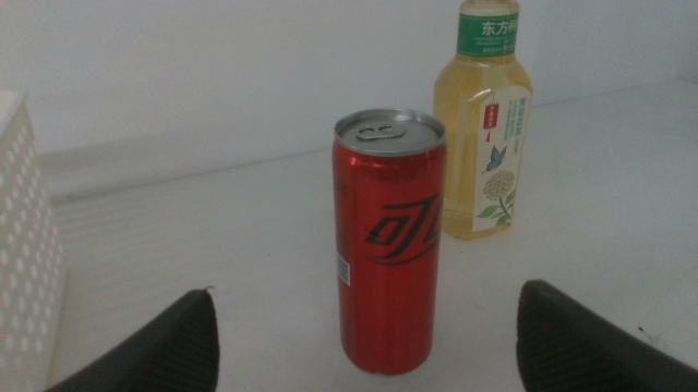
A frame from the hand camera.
Going by the hand-eye camera, the hand must shift toward the bottle up.
The lateral correction needed for the bottle is to the right.
The separation between the fingertips and the red can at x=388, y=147 measures 12 cm.
The axial distance from the jaws to the bottle is 25 cm.
